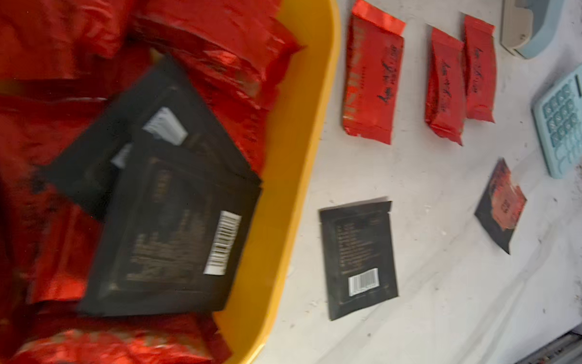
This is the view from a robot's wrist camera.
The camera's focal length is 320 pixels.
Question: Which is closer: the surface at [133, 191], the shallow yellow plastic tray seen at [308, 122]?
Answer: The surface at [133, 191].

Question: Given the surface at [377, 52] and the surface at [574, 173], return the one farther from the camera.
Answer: The surface at [574, 173].

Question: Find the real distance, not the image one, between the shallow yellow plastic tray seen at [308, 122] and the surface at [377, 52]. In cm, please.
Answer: About 13.2 cm.

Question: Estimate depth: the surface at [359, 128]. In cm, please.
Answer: About 28.4 cm.

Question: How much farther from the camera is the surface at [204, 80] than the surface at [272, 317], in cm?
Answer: About 4.0 cm.

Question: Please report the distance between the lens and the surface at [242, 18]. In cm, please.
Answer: About 18.8 cm.

